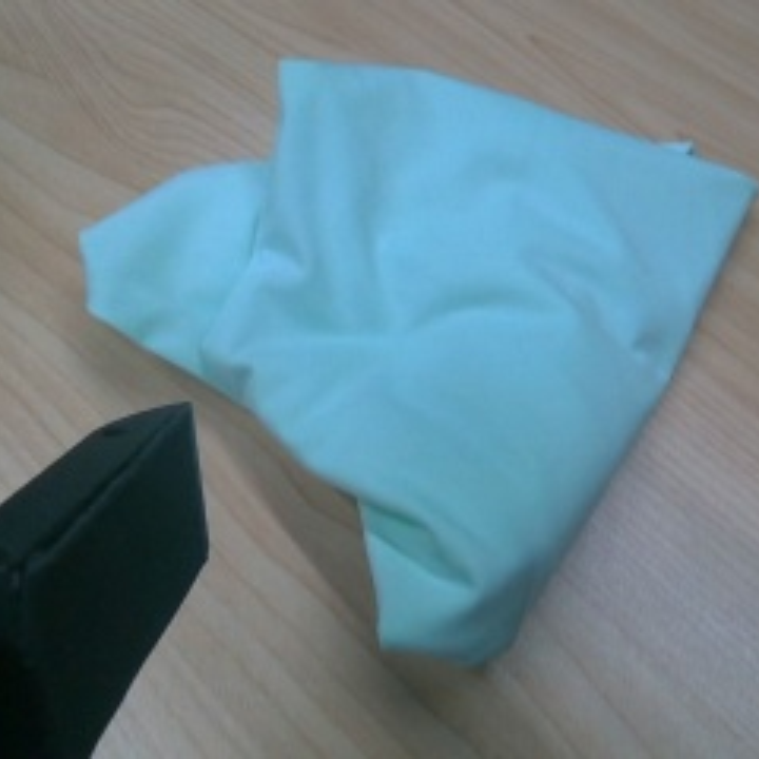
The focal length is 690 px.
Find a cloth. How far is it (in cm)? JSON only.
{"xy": [456, 333], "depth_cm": 16.8}
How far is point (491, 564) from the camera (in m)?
0.132
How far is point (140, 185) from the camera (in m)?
0.222
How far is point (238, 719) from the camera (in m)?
0.144
